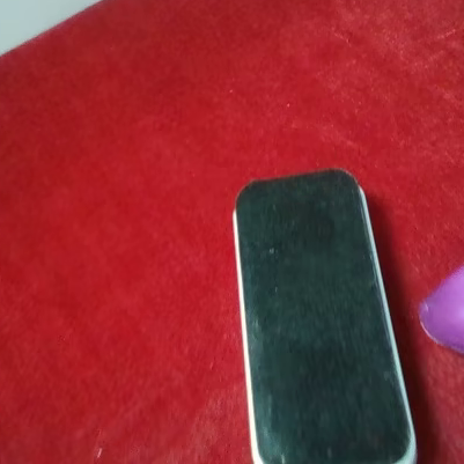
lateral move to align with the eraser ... 3.7 cm right
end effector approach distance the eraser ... 15.2 cm
